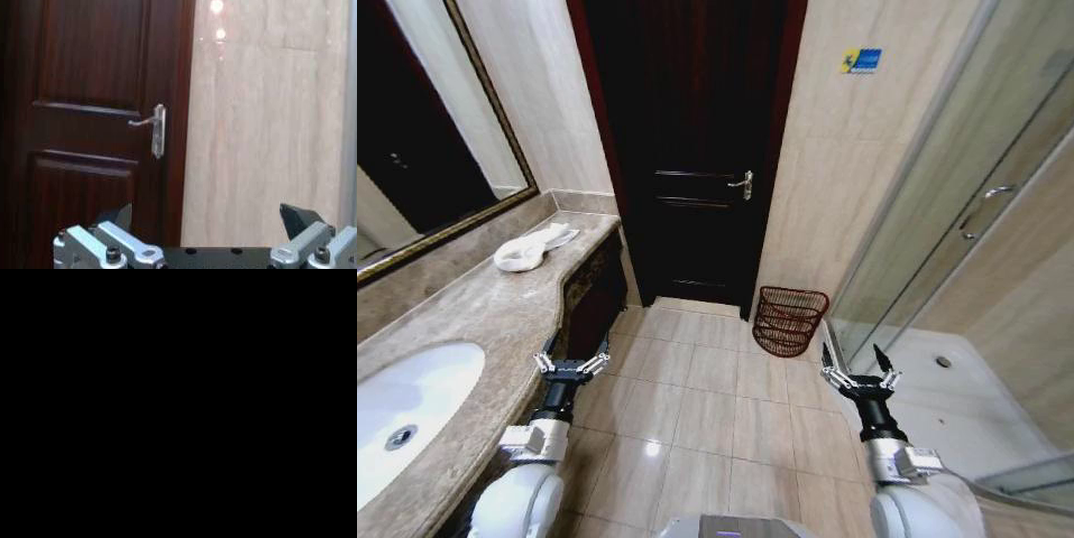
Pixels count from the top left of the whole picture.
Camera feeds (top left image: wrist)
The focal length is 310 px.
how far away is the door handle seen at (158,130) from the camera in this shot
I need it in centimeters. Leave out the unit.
117.7
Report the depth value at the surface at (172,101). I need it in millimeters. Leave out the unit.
1067
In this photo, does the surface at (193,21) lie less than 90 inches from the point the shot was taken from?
yep
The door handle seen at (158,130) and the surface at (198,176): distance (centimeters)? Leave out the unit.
21.5
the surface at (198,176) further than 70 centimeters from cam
yep
